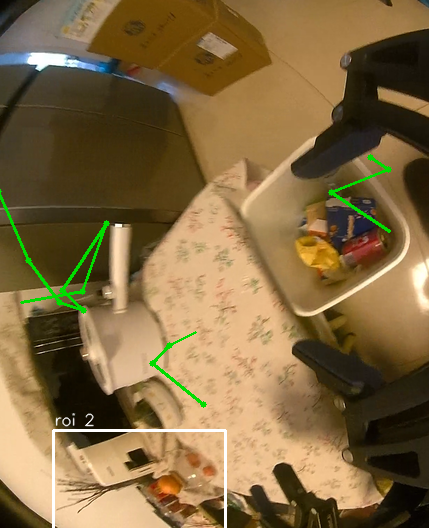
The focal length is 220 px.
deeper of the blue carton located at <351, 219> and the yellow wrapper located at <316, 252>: yellow wrapper
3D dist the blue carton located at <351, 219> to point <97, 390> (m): 0.805
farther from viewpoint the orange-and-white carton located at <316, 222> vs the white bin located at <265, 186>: orange-and-white carton
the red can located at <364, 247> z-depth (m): 0.299
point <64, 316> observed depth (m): 0.555
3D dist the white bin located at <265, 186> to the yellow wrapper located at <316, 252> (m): 0.161
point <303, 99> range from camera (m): 0.485
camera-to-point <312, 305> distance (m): 0.316
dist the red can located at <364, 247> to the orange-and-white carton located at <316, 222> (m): 0.138
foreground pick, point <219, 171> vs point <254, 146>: point <254, 146>
